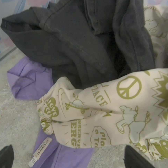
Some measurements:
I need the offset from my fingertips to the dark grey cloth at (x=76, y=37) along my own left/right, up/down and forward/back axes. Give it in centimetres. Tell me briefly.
Shift 1.8 centimeters right, 6.6 centimeters up and 15.7 centimeters forward.
